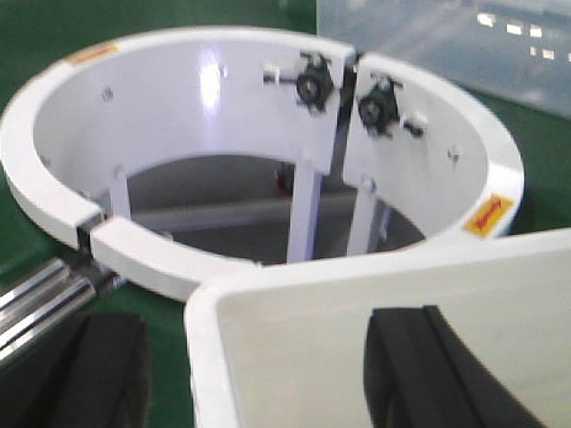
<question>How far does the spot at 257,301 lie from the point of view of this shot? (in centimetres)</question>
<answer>around 29.5 centimetres</answer>
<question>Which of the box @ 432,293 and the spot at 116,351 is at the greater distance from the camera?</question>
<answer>the box @ 432,293</answer>
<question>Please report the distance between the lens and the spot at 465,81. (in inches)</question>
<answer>around 38.3 inches</answer>
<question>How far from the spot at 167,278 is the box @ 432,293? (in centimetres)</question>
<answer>around 29.8 centimetres</answer>
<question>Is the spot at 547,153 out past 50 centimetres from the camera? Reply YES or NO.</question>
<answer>YES</answer>
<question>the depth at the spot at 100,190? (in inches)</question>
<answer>around 39.8 inches</answer>
